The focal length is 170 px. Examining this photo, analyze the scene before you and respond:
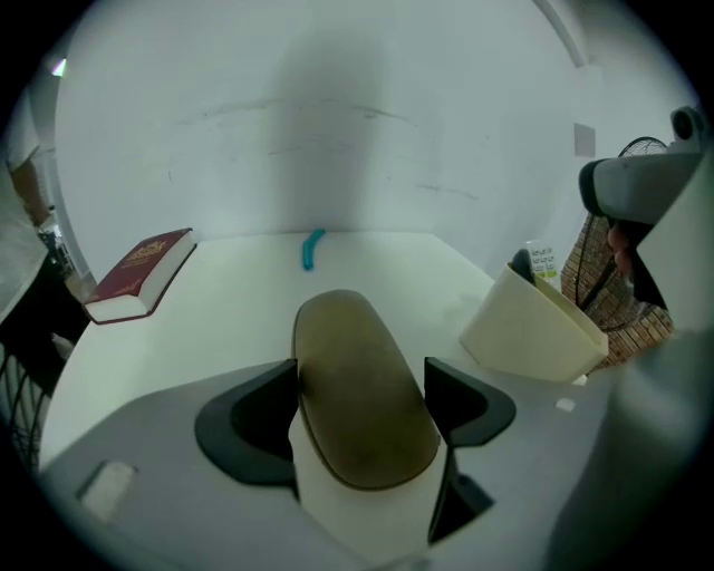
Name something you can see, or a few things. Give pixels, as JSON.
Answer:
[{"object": "glasses case", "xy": [358, 336]}]

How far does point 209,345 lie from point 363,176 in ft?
1.29

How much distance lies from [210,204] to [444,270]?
49.9 cm

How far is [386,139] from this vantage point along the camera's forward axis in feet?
0.96

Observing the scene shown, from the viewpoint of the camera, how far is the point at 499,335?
137mm

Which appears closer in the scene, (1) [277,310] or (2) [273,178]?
(1) [277,310]

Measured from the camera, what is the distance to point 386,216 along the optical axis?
1.333 ft

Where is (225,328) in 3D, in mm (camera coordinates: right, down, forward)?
(-149, 50, 157)

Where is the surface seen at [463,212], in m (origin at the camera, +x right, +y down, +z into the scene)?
(0.333, -0.228, 0.463)

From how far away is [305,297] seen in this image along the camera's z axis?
0.696 ft

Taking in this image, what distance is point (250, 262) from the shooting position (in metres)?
0.26

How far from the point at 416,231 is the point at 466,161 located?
0.835 feet

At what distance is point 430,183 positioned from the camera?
0.38m

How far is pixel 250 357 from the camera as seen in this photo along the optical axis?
0.14 metres

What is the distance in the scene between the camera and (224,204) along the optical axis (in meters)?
0.28

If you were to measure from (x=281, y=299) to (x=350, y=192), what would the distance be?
0.28 meters

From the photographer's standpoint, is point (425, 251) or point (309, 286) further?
point (425, 251)

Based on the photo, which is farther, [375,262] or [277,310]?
[375,262]
